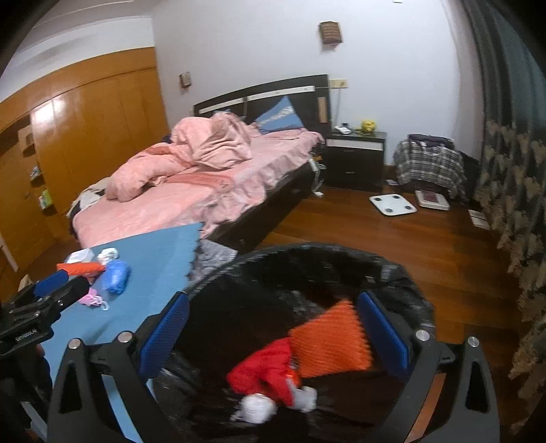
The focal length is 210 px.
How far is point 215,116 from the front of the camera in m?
1.030

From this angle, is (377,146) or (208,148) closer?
(208,148)

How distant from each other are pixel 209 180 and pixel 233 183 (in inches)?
4.94

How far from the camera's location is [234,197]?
3.310 ft

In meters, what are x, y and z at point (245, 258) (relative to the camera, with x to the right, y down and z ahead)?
(-0.045, 0.042, 0.343)

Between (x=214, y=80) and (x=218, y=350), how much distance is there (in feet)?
9.587

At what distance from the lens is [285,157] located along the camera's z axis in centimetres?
134.1

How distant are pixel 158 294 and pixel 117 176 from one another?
1037 millimetres

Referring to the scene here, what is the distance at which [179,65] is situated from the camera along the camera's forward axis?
2203 mm

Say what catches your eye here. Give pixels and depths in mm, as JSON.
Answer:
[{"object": "grey wad", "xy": [305, 397], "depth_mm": 240}, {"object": "white crumpled wad", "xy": [254, 409], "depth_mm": 227}, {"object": "black-lined round trash bin", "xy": [307, 273], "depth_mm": 343}]

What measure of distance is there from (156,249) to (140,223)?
0.378 metres

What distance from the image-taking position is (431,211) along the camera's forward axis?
4.084 feet

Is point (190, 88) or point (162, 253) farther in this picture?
point (190, 88)

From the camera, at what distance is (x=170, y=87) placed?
2539mm

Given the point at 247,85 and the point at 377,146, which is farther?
the point at 247,85

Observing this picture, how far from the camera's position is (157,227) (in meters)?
0.704

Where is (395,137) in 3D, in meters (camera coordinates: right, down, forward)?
(1.096, -0.860, 1.513)

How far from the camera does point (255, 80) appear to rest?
189.3cm
